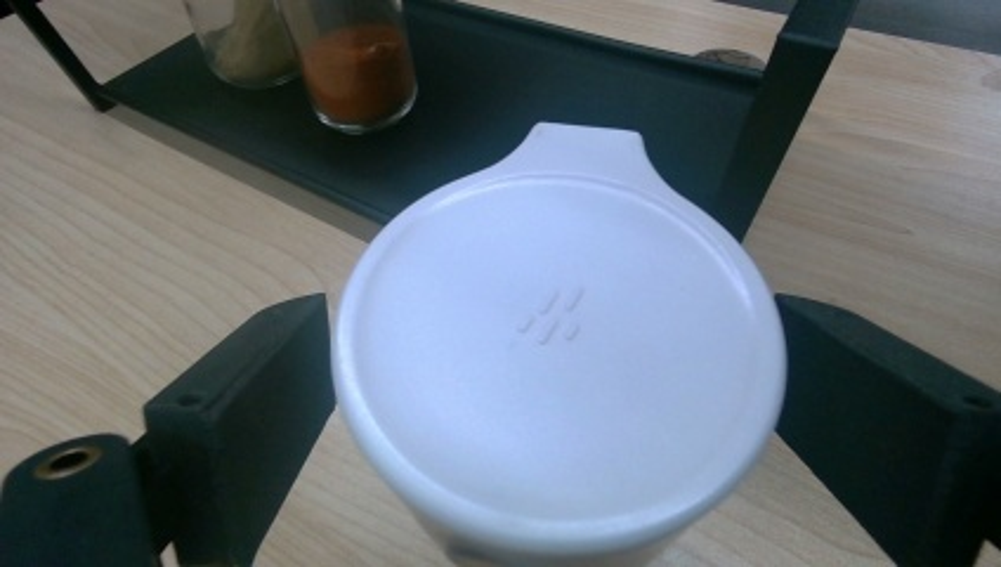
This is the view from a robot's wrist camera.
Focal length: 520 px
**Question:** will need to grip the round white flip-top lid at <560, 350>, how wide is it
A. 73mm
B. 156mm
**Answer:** A

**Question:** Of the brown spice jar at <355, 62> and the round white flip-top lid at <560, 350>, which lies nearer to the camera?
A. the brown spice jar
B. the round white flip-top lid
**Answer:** B

